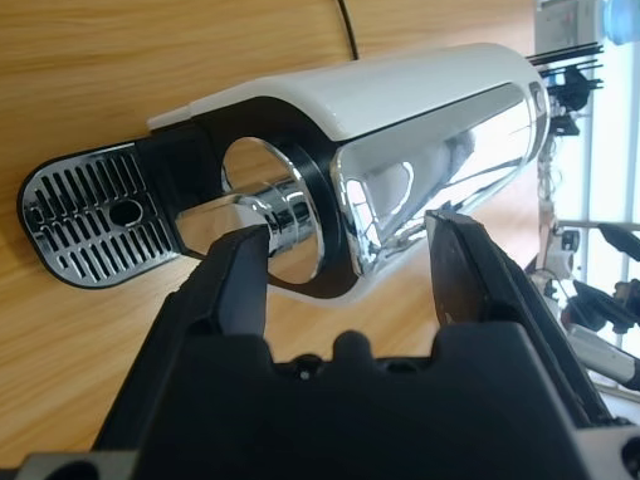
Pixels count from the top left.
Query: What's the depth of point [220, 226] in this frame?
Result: Maybe 0.149 m.
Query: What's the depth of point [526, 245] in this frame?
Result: Maybe 0.880 m.
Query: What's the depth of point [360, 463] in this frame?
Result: Maybe 0.043 m.
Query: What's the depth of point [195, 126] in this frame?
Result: Maybe 0.194 m.
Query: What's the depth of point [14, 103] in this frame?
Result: Maybe 0.228 m.
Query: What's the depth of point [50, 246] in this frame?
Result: Maybe 0.228 m.
